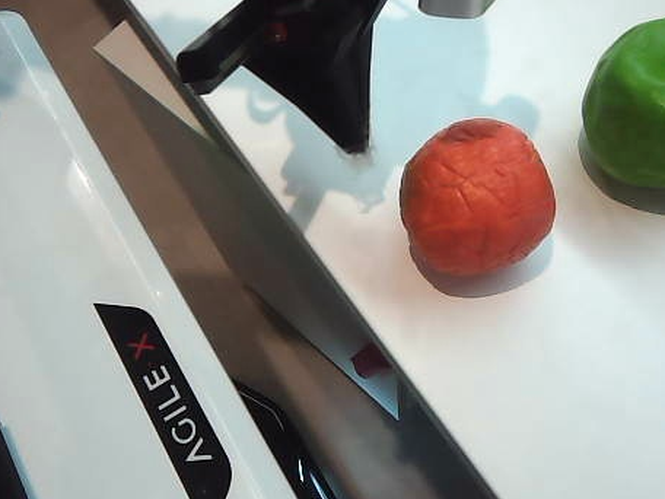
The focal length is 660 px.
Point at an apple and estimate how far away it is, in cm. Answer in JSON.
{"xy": [658, 98], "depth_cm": 29.6}
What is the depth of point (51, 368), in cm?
38.0
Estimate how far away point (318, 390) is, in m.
1.151
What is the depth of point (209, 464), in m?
0.345
